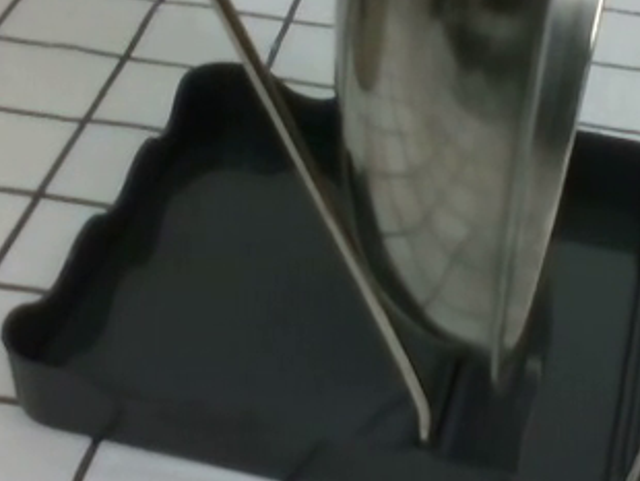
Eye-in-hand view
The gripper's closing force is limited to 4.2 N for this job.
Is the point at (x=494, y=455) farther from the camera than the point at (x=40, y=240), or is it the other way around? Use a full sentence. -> Between the point at (x=494, y=455) and the point at (x=40, y=240), the one lying at greater depth is the point at (x=40, y=240).
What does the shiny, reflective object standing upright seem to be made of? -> It seems to be made of polished metal.
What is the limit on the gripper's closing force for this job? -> The gripper's closing force is limited to 4.2 N.
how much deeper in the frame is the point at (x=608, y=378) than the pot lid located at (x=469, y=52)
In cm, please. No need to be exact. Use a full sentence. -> The depth offset of the point at (x=608, y=378) relative to the pot lid located at (x=469, y=52) is 15 centimeters.
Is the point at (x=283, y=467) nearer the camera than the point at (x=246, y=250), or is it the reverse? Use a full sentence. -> Weighing the point at (x=283, y=467) against the point at (x=246, y=250) for camera distance, the nearer is the point at (x=283, y=467).
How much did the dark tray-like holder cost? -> The photo can't tell us how much the holder cost.
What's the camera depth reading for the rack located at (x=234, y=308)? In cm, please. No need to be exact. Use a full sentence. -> The picture puts the rack located at (x=234, y=308) at a depth of 35 centimeters.
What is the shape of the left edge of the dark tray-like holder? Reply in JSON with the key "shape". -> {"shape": "wavy"}
